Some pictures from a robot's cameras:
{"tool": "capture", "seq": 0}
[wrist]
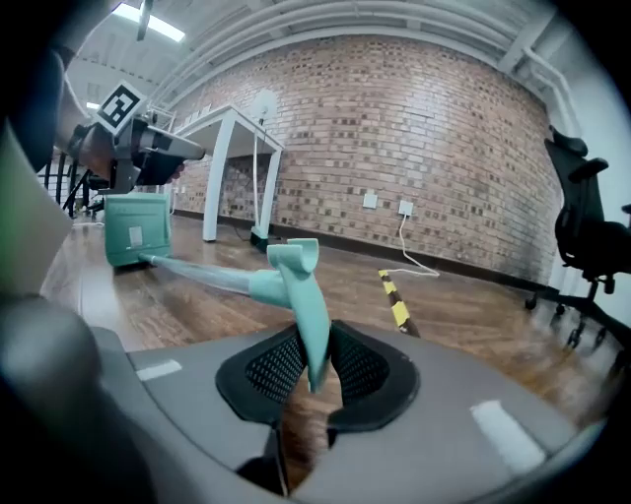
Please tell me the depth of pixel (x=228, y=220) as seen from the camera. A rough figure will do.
1346 millimetres

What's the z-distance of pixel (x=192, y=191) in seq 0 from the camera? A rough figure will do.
1495 millimetres

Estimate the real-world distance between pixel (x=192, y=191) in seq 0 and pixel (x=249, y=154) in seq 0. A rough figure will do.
1031 millimetres

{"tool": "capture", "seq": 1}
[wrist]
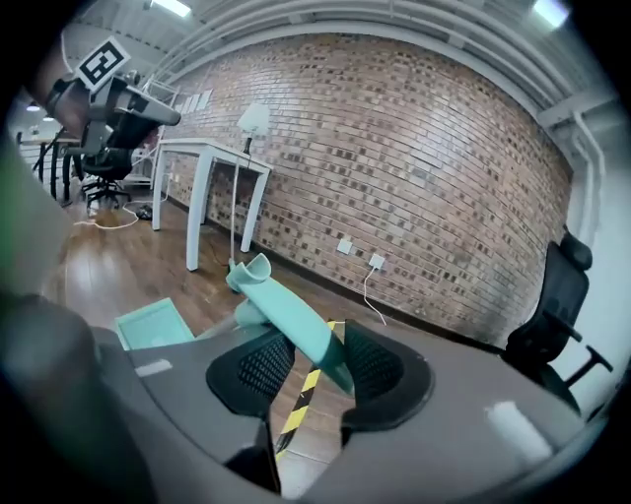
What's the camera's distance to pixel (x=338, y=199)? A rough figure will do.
1003 millimetres

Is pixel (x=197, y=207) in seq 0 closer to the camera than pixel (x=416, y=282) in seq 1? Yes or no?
no

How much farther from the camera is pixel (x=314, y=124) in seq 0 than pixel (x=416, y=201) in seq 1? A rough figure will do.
141 millimetres

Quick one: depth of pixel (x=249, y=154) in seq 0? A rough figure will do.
1172 millimetres

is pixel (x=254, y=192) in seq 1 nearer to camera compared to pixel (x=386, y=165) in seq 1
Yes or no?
no

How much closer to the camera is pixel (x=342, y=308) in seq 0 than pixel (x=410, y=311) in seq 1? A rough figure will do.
675 millimetres

